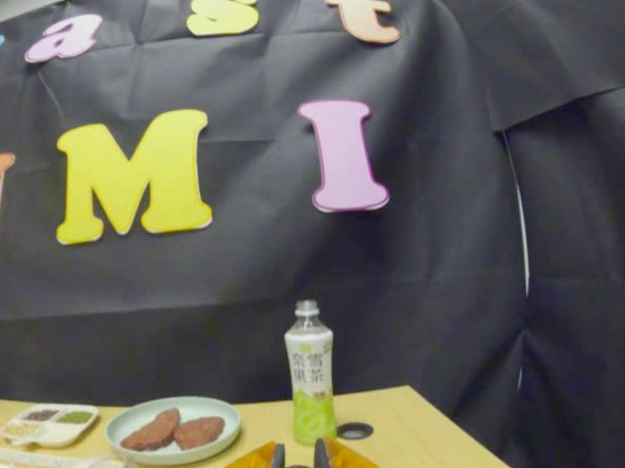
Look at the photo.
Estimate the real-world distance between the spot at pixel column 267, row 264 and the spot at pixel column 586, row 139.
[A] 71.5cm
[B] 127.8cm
[A] 71.5cm
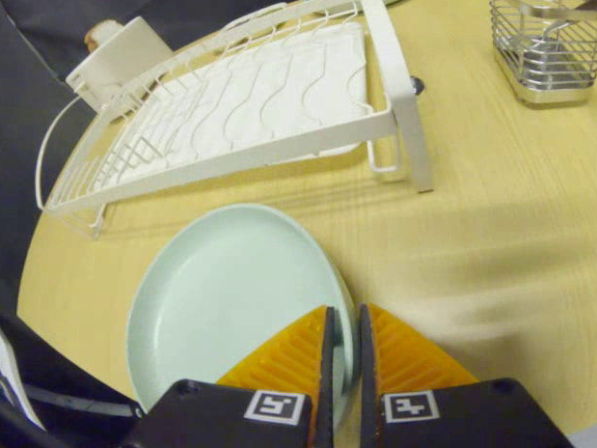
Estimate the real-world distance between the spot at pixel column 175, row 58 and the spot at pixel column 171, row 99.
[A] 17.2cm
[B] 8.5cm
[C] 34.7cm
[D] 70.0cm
[B] 8.5cm
